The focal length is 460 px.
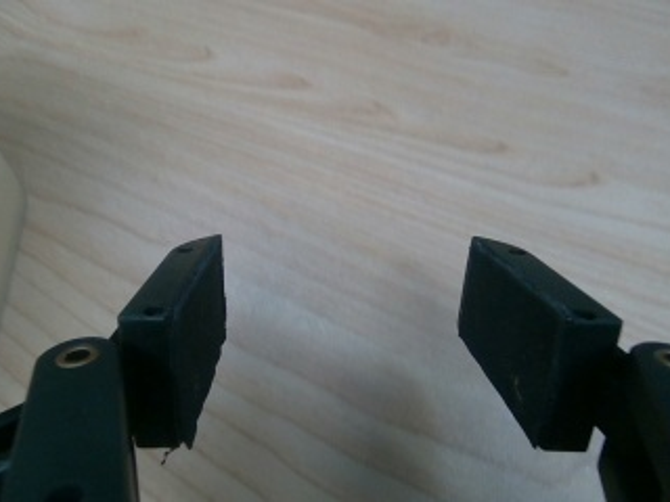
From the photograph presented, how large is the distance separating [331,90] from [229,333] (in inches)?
4.52

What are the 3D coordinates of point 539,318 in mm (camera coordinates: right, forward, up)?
(33, 76, -11)

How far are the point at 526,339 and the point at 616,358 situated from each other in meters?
0.013

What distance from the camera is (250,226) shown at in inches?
6.04

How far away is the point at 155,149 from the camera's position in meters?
0.172

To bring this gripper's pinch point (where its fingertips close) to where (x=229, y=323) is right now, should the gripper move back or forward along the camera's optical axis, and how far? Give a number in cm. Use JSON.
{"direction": "forward", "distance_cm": 2.1}

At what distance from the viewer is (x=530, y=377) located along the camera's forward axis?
0.257 ft

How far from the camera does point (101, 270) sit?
0.142 metres

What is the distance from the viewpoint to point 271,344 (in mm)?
131

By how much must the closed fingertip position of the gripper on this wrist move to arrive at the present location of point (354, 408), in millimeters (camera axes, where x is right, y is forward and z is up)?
(5, 9, -36)

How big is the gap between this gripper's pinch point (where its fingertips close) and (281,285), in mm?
34

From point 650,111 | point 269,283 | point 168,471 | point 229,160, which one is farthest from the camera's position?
point 650,111

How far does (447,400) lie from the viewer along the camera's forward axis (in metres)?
0.124

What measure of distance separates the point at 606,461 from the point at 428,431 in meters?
0.054

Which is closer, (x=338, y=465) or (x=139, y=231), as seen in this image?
(x=338, y=465)

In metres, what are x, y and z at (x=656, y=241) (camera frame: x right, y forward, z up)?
(0.104, 0.156, 0.003)

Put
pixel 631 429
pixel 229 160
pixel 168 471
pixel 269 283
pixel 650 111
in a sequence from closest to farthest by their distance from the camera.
pixel 631 429
pixel 168 471
pixel 269 283
pixel 229 160
pixel 650 111

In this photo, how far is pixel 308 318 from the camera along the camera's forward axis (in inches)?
5.35

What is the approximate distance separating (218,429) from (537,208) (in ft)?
0.411

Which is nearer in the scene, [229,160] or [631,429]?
[631,429]

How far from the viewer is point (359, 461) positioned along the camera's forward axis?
0.115 metres

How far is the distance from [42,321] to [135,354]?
8.7 cm

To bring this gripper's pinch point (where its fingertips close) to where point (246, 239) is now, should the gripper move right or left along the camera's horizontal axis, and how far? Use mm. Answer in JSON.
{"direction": "left", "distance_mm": 30}

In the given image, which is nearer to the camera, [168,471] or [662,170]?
[168,471]

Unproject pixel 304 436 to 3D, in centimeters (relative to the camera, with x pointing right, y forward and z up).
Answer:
(-0.8, 11.8, -4.8)

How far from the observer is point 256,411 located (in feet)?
0.395
